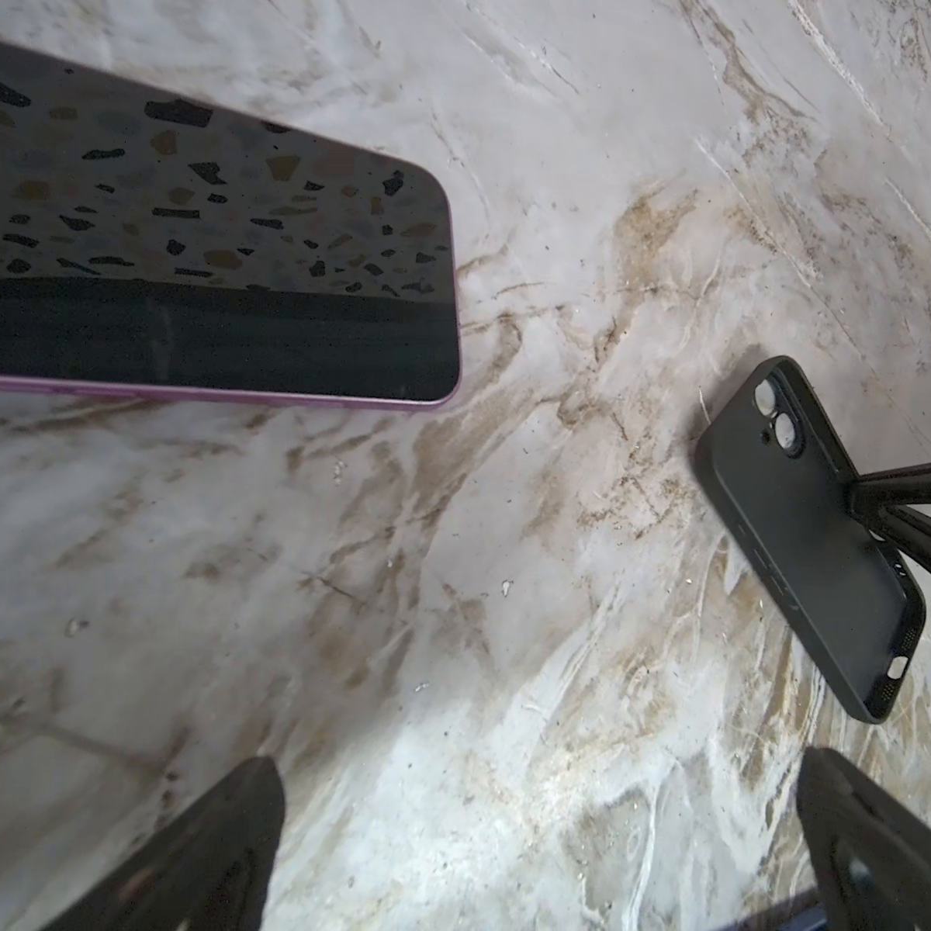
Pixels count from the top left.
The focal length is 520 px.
How far to the side of the end effector does the black phone case seen at x=839, y=579 lie?
A: right: 139 millimeters
B: left: 139 millimeters
A
tcp to the black phone case seen at x=839, y=579 along the approach axis, how far
A: 134 millimeters
B: 224 millimeters
A
